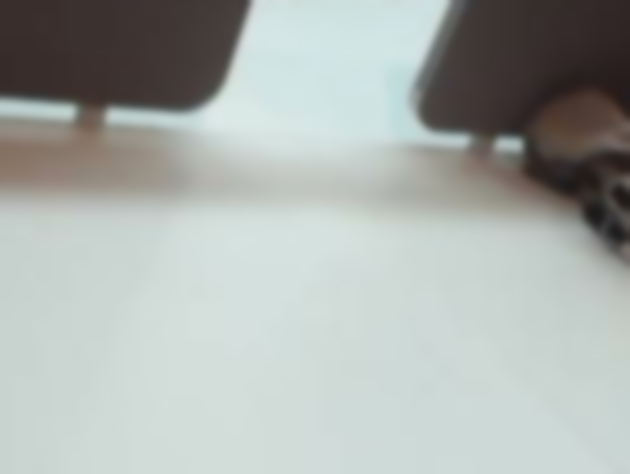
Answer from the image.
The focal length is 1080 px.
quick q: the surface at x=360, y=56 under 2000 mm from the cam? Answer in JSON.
{"estimate": true}
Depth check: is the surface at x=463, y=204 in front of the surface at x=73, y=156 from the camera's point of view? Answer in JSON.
{"estimate": false}
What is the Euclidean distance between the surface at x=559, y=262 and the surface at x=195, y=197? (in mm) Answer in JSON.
{"estimate_mm": 295}
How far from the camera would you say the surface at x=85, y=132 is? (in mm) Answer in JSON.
{"estimate_mm": 812}
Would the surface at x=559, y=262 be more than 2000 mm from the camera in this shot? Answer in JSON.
{"estimate": false}
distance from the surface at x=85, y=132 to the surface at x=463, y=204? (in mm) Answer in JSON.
{"estimate_mm": 313}
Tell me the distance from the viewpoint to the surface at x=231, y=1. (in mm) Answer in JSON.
{"estimate_mm": 803}
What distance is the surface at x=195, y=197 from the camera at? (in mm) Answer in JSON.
{"estimate_mm": 779}
